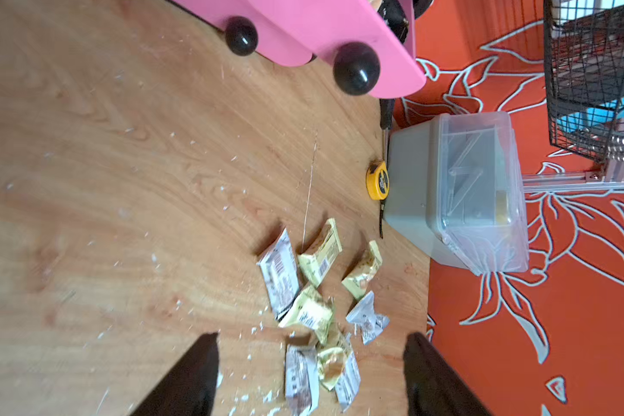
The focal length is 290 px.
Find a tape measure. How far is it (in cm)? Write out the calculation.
Location: (376, 174)
Endpoints: (374, 163), (380, 200)
Span in pixels = √((380 - 374)² + (200 - 163)²) = 37 px
Actual span ≈ 6.3 cm
Distance from the camera = focal length × actual span / span in pixels = 290 × 6.3 / 37 = 49.4 cm
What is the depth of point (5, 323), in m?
0.159
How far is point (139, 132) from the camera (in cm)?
22.2
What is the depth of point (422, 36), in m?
0.474
